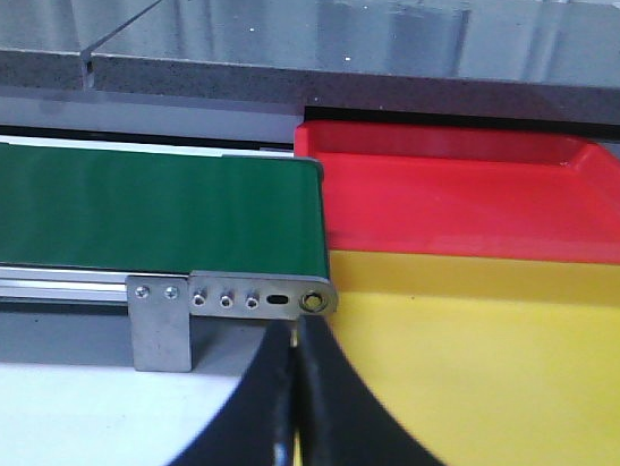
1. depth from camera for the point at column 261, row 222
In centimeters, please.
34.9 centimeters.
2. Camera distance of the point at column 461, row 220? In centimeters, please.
50.5 centimeters.
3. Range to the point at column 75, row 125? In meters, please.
0.602 meters.
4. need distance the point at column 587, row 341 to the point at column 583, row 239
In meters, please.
0.141 meters.
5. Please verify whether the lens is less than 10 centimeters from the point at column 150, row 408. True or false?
False.
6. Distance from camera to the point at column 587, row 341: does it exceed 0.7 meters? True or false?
False.
